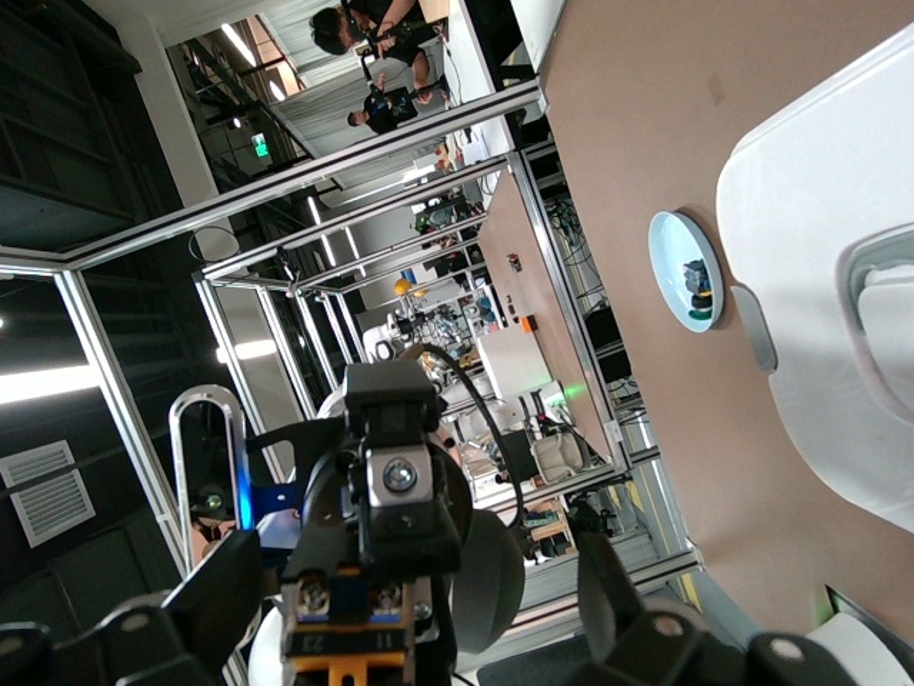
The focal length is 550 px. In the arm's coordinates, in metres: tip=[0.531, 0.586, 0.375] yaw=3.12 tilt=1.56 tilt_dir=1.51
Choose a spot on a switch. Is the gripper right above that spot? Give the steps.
Switch: at (352, 629)
Where the gripper would land: (424, 546)
Offset right in the image ≈ 0.015 m (as if seen from straight overhead; perspective puts the point's pixel left of the landing spot)
Offset up in the image ≈ 0.004 m
Image right, in the arm's axes = (cos(yaw), sin(yaw)) = (cos(3.12), sin(3.12)) = (-1.000, 0.022)
Image up, in the arm's axes = (-sin(yaw), cos(yaw)) = (-0.022, -1.000)
Move = offset right · image right + offset up · image up = 0.015 · (-1.000, 0.022) + 0.004 · (-0.022, -1.000) = (-0.015, -0.004) m
Goal = tip + move = (0.531, 0.586) + (-0.015, -0.004) = (0.516, 0.582) m
Length of the move = √((-0.015)² + (-0.004)²) = 0.016 m
Lined up (within 0.02 m)? 0.016 < 0.02, so yes
